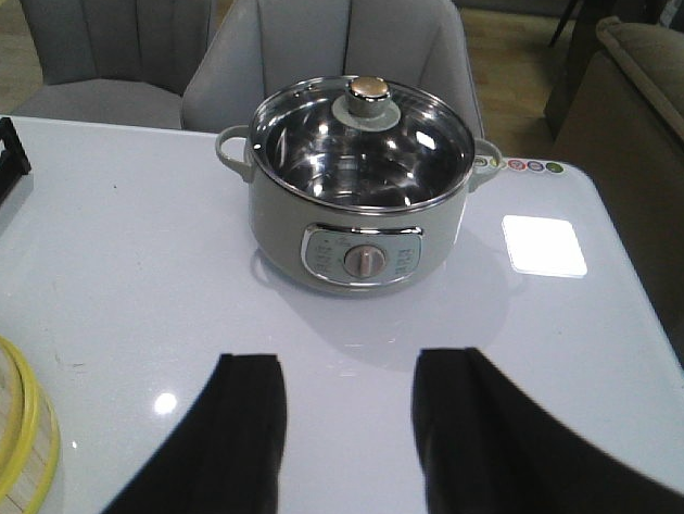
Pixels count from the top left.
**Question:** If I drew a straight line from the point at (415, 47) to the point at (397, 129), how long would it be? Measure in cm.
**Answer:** 36.7 centimeters

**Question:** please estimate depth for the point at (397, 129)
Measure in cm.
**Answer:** 53.9 centimeters

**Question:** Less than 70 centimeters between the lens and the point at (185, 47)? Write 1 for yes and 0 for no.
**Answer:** 0

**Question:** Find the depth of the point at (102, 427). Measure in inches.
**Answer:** 18.5 inches

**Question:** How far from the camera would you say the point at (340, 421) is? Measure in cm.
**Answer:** 49.3 centimeters

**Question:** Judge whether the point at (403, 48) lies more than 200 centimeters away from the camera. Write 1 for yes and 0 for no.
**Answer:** 0

